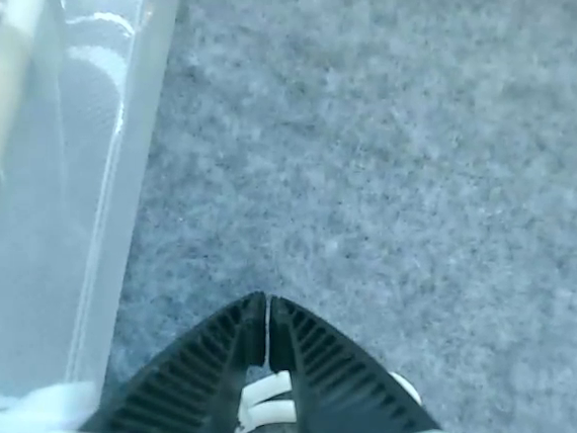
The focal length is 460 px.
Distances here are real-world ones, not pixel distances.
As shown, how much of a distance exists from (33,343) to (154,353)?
0.117 feet

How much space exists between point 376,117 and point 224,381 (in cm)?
10.4

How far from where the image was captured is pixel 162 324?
0.458ft

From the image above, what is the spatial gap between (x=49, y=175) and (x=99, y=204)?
2.0 centimetres

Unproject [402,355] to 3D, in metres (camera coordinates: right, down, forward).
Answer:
(0.035, 0.042, 0.137)

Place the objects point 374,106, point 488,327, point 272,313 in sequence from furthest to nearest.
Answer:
point 374,106, point 488,327, point 272,313

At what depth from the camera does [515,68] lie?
0.166 m

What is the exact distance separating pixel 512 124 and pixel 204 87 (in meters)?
0.109

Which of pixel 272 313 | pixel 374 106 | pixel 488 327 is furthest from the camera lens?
pixel 374 106

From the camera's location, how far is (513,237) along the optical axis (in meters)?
0.148

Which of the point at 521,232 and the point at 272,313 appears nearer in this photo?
the point at 272,313

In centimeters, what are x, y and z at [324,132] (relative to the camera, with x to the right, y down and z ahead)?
(1.2, -2.9, 15.7)

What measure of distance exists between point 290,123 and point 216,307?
6.6cm

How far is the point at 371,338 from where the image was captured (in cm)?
13.9

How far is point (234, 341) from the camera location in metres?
0.108

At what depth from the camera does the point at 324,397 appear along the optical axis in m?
0.089

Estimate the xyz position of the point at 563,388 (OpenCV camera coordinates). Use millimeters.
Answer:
(83, 52, 135)

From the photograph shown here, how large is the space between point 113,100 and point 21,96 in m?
0.031

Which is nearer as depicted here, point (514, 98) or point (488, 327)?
point (488, 327)

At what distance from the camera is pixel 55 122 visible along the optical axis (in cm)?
15.6

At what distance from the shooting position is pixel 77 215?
0.484ft

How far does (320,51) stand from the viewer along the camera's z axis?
0.167 m
